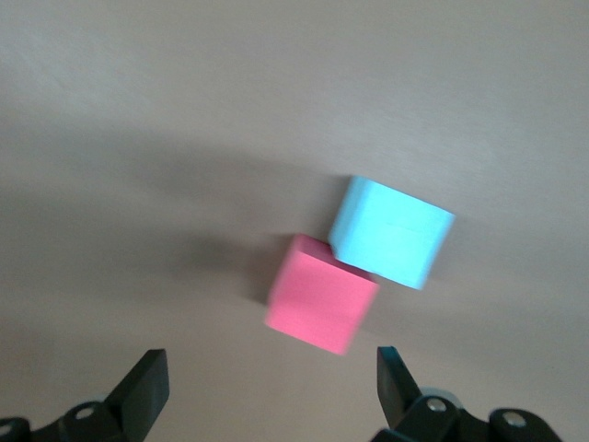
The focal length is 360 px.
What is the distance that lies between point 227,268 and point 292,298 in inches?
3.20

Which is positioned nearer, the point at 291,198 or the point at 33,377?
the point at 291,198

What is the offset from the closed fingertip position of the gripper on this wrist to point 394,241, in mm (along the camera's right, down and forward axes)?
(76, -47, 76)

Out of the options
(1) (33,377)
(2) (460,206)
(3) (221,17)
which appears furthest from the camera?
(1) (33,377)

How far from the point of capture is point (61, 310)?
1.036ft

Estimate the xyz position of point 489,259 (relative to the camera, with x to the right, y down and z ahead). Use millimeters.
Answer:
(163, 31, 300)

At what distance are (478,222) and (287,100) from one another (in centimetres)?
18.5

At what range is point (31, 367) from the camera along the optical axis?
0.33 m

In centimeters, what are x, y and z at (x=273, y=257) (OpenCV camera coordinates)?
(-1.9, 3.0, 30.2)

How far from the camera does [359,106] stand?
0.28m

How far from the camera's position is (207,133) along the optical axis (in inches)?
11.19

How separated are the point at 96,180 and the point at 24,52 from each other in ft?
0.36

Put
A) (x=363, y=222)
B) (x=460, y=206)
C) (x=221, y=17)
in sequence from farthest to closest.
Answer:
(x=460, y=206)
(x=221, y=17)
(x=363, y=222)

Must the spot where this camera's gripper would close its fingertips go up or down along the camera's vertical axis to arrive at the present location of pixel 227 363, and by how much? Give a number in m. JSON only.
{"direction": "down", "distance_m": 0.068}

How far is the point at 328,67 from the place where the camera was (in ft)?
0.90

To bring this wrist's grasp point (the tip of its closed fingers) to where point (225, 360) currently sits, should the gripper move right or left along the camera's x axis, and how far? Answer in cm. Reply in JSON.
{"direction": "left", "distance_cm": 5.3}

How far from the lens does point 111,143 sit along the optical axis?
11.30 inches

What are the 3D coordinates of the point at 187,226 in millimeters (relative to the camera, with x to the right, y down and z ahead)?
(-92, 4, 299)

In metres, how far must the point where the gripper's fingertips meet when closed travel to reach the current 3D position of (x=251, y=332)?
0.16

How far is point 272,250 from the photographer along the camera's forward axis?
301 millimetres

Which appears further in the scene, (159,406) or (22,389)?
(22,389)

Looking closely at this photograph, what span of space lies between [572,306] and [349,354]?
0.651 feet

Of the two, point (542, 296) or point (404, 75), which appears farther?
point (542, 296)

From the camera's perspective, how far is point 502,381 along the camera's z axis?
0.32 m

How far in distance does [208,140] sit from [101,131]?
0.09 meters

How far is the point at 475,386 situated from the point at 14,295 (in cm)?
42.3

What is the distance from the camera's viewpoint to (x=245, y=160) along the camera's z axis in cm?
28.8
